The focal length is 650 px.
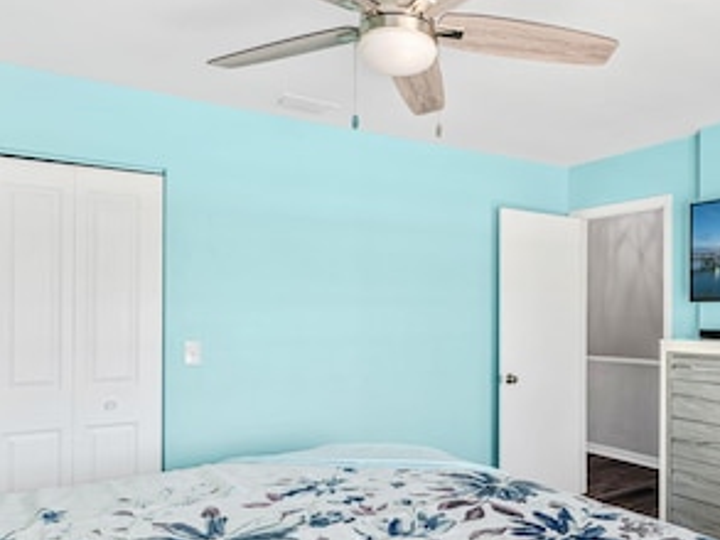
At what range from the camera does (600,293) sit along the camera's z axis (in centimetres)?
599

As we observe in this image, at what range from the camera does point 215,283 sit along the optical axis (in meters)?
3.46

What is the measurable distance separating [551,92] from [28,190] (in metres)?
2.39

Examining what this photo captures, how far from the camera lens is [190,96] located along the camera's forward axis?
345 centimetres

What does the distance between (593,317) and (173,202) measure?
4228 mm

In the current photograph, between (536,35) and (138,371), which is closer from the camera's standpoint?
(536,35)

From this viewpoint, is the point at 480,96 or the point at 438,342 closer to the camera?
the point at 480,96

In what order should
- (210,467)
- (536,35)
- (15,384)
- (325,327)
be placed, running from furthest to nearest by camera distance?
1. (325,327)
2. (15,384)
3. (210,467)
4. (536,35)

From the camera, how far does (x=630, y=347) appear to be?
221 inches

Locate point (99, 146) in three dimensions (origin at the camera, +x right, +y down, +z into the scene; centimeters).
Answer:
(-115, -55, 329)

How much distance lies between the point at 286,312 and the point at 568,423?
6.95ft

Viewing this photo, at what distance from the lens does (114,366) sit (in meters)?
3.20

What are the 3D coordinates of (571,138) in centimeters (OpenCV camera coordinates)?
(131, -79, 385)

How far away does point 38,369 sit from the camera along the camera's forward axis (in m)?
3.07

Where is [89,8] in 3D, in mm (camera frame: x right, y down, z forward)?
(-909, -901, 2559)

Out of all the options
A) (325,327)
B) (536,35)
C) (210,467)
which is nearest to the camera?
(536,35)

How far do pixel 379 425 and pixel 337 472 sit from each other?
4.67 feet

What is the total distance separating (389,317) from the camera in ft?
12.8

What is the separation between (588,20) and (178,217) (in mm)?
2114

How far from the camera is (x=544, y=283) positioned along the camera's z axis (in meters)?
4.24

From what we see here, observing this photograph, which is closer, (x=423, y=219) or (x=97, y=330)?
(x=97, y=330)

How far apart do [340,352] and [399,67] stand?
222 cm

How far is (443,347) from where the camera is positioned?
4.04 meters
